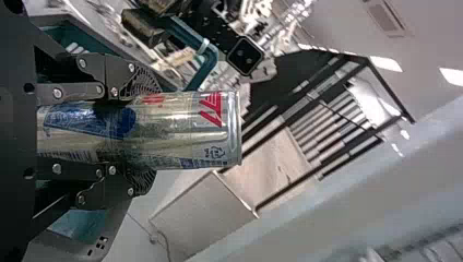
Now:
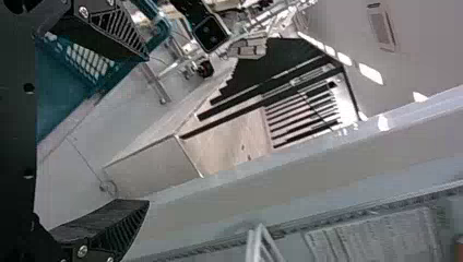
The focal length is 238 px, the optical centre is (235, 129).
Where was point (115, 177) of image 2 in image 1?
[163, 227]
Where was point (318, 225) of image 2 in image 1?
[441, 235]
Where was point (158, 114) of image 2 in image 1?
hidden
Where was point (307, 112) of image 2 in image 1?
[332, 118]
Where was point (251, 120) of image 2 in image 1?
[279, 141]
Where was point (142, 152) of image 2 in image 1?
[184, 196]
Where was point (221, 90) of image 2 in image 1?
[243, 117]
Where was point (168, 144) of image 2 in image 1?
[208, 182]
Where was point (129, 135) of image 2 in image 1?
[167, 182]
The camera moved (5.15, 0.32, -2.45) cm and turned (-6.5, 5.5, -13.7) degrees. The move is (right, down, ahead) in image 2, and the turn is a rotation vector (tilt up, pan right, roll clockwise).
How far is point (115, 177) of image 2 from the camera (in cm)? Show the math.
In image 1: (163, 227)
Lens distortion: small
With the camera's turn undone = (163, 227) rotated by (6.5, -5.5, 13.7) degrees = (122, 178)
Disparity in x = 122 - 115 = 7 px, too small to triangulate
Estimated depth ≈ 128.3 cm
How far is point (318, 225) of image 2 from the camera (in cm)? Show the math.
In image 1: (441, 235)
Lens distortion: small
With the camera's turn undone = (441, 235) rotated by (6.5, -5.5, 13.7) degrees = (372, 236)
Disparity in x = 372 - 318 = 54 px
Pixels from centre = 372 - 235 = 137 px
Depth = (focal length × move right - pixels from centre × move ahead) / disparity = (238 × 5.15 - 137 × (-2.45)) / 54 = (1225.7 - (-335.65)) / 54 = 1561.35 / 54 = 28.9 cm
